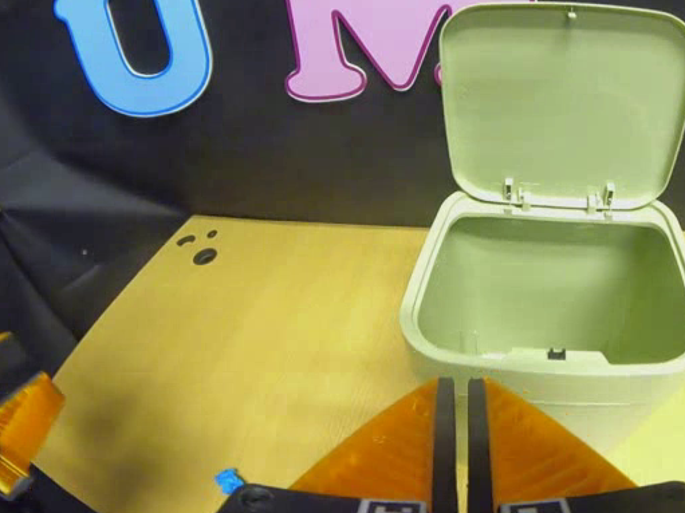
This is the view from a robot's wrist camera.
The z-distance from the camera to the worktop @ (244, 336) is sixty-six centimetres.
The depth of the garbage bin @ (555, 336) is forty-six centimetres.
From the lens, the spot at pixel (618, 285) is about thirty-eight centimetres away.
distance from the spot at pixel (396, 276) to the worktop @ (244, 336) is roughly twenty-seven centimetres
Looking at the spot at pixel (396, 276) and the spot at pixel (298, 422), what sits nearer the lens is the spot at pixel (298, 422).
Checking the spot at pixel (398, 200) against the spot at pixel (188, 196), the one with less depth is the spot at pixel (398, 200).
